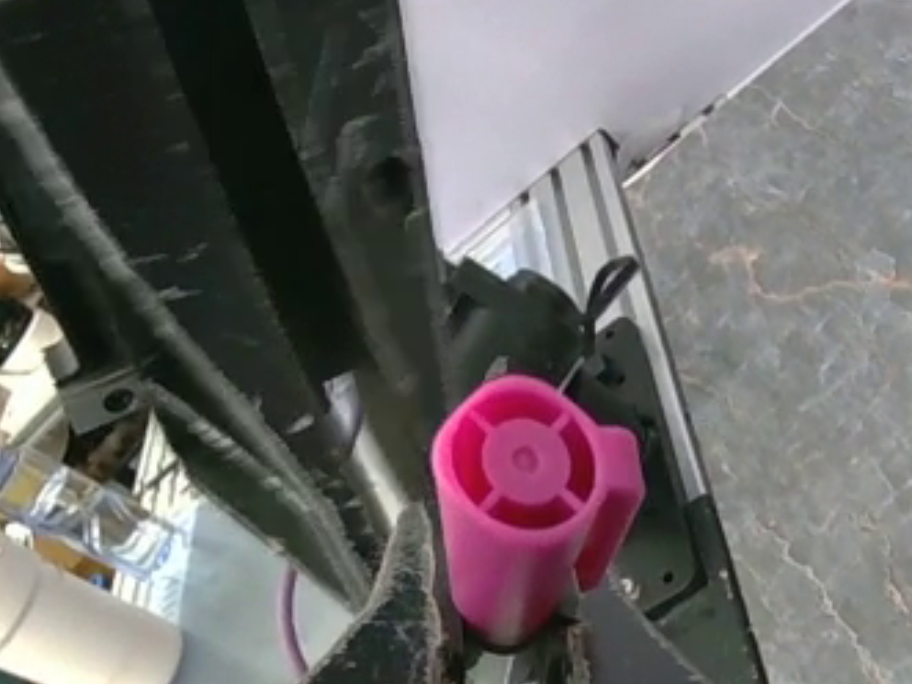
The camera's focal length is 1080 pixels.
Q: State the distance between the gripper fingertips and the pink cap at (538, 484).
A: 1.9 inches
